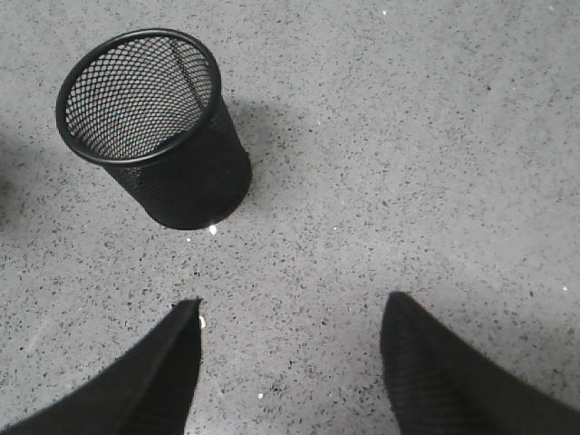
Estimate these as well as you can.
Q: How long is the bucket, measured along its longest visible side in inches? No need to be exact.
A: The length of the bucket is about 5 inches.
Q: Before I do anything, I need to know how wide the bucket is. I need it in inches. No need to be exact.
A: The width across the bucket works out to 3 inches.
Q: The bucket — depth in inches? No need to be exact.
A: The bucket appears at a camera distance of 13 inches.
